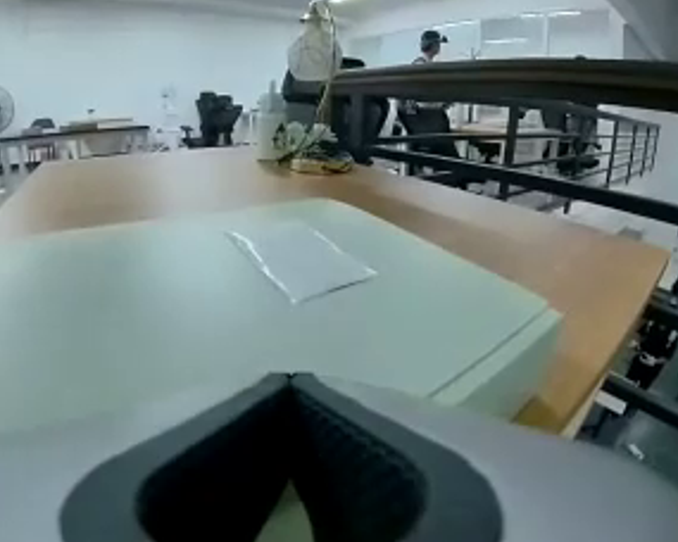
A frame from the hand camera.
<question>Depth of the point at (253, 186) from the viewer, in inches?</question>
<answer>~26.5 in</answer>
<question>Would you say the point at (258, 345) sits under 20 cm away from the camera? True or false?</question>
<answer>true</answer>
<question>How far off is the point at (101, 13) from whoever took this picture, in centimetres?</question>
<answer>~381.4 cm</answer>
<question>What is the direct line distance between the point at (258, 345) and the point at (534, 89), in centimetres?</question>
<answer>~71.0 cm</answer>
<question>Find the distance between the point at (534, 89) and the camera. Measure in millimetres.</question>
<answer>~602 mm</answer>
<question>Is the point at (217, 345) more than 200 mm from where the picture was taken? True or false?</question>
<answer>false</answer>
